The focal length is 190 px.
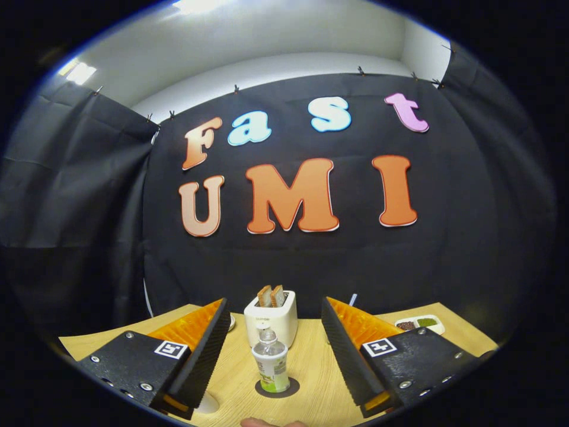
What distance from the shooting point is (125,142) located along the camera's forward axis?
795 millimetres

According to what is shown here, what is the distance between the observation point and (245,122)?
2.478 feet

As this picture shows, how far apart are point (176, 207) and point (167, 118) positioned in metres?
0.801

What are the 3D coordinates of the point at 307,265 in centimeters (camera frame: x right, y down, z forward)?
(7.3, 18.5, 58.5)

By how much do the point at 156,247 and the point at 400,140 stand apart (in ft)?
3.859

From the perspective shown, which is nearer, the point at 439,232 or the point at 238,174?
the point at 439,232

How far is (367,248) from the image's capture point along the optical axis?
21.38 inches

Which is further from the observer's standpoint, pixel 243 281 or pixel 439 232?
pixel 243 281

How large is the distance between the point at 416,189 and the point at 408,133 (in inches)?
10.03

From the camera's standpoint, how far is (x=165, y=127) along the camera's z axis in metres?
0.960

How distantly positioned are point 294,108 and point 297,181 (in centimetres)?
39.3

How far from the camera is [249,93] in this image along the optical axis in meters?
0.803

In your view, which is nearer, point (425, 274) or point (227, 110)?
point (425, 274)

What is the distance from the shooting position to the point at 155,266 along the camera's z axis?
0.774 m

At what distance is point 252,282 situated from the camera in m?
0.631

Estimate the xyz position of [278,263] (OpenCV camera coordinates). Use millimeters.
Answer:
(-17, 184, 611)

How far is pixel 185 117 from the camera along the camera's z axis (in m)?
0.914
